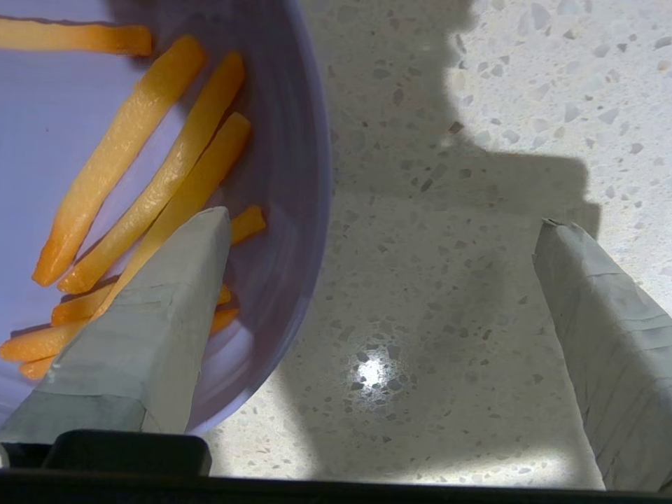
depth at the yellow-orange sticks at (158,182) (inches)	5.3
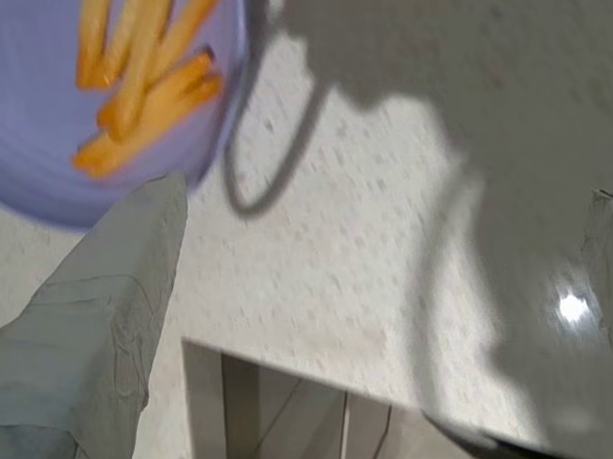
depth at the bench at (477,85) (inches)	8.0
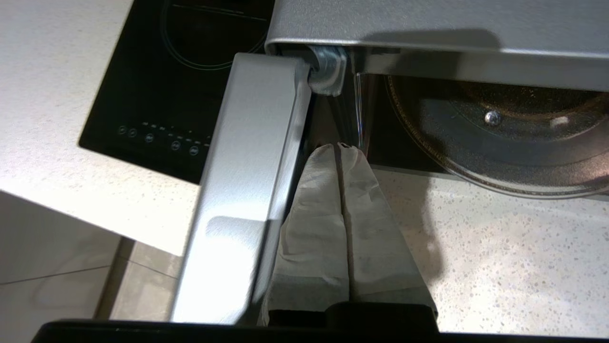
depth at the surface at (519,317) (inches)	12.5
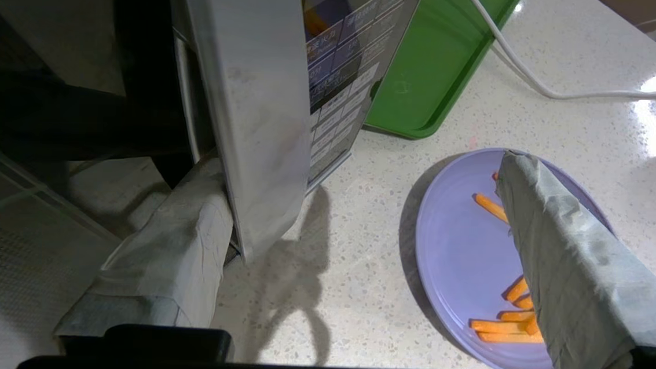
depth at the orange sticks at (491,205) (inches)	13.1
